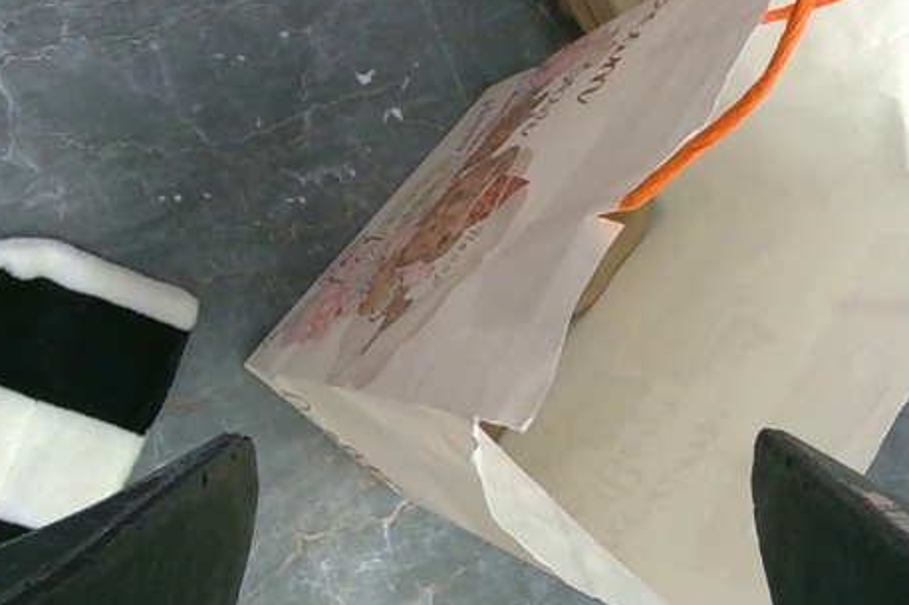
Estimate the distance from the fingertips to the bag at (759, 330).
Approximately 21.8cm.

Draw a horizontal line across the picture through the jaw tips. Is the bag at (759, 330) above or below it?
Above.

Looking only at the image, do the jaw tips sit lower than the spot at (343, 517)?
No.

